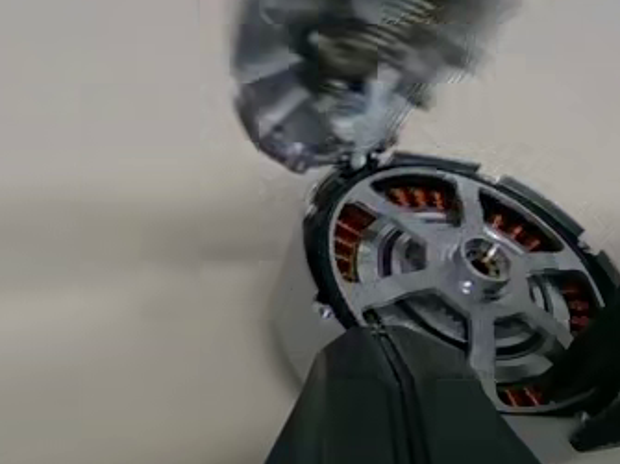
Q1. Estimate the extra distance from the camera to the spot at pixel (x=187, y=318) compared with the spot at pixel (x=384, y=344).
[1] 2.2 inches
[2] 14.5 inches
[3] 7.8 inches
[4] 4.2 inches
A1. 4

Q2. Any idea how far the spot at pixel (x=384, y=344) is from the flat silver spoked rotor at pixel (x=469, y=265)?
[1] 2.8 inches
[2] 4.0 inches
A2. 2

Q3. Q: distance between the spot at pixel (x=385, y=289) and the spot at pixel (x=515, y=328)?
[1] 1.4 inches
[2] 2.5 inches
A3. 1

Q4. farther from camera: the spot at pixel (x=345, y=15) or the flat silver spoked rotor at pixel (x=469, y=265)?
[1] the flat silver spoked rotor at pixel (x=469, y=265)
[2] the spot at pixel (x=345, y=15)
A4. 1

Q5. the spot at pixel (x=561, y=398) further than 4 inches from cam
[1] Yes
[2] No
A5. 1

